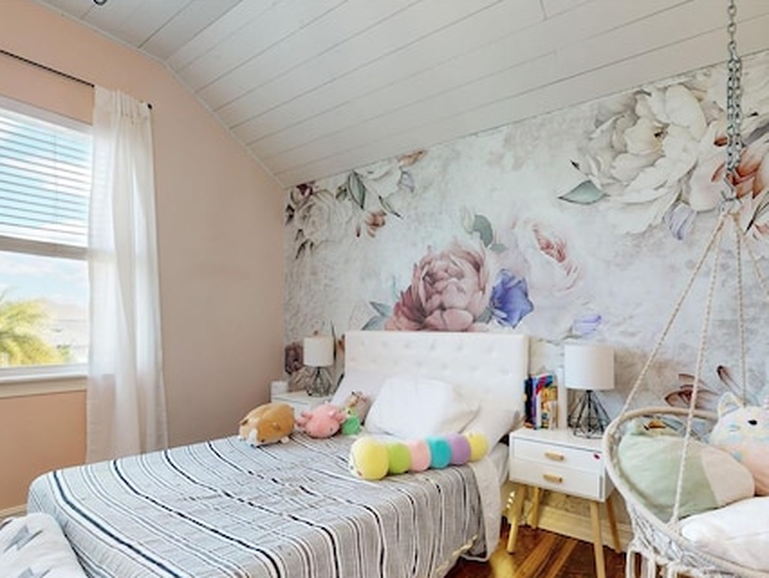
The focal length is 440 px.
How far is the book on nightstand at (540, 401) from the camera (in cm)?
249.6
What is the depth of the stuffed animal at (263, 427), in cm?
250.0
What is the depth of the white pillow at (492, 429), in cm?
251.4
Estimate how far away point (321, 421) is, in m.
2.64
